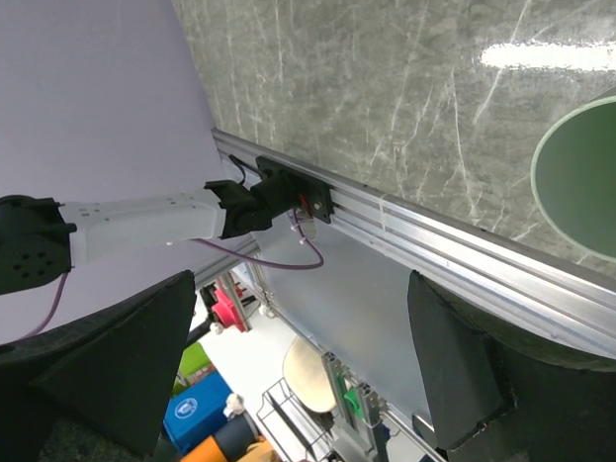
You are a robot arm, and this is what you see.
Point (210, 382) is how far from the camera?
It's roughly 284.4 centimeters from the lens.

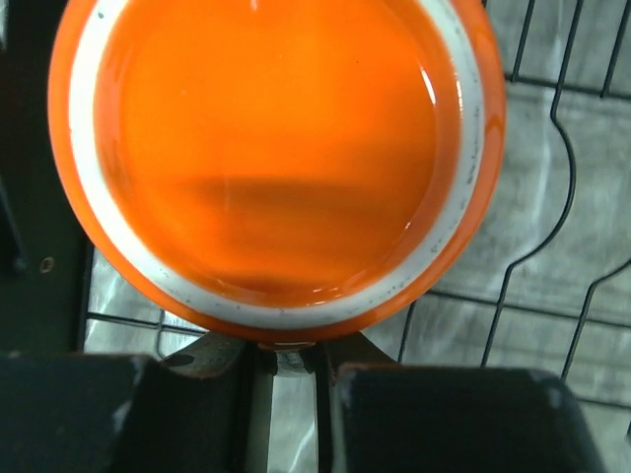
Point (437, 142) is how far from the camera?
It's roughly 8.8 centimeters from the lens.

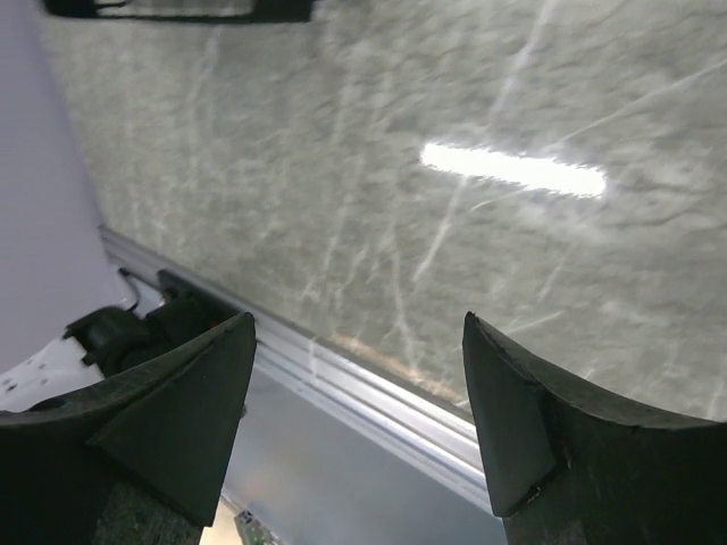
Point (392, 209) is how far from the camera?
It's roughly 32.2 centimeters from the lens.

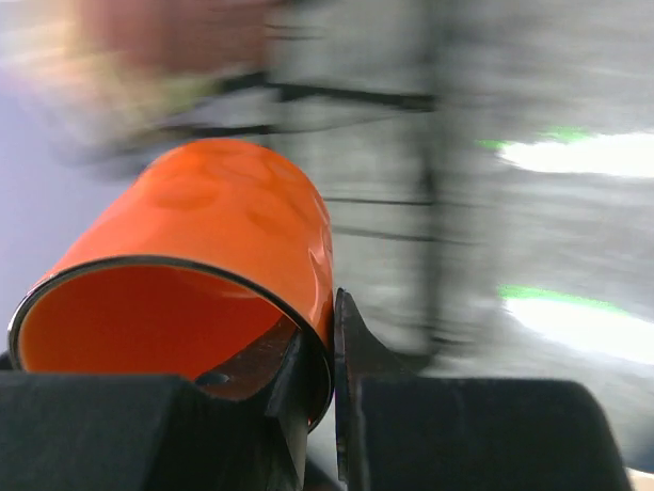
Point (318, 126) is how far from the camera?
It's roughly 56.4 centimeters from the lens.

